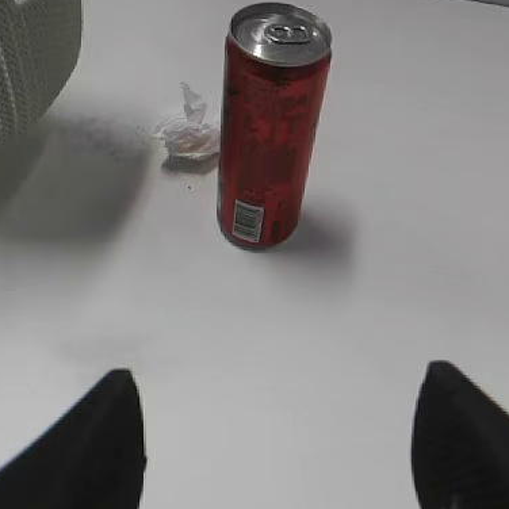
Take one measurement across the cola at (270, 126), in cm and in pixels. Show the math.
Real span ~ 5.5 cm
Edges: (220, 123), (316, 129)
Apparent span = sqrt((316 - 220)**2 + (129 - 123)**2) = 96 px
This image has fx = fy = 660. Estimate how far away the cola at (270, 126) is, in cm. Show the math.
Distance from the camera = focal length * real span / apparent span = 660 * 5.5 / 96 = 37.8 cm
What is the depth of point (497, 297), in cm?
44.4
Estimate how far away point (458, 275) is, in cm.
45.1
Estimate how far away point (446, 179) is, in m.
0.507
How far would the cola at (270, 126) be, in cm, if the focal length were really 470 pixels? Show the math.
Distance from the camera = focal length * real span / apparent span = 470 * 5.5 / 96 = 26.9 cm
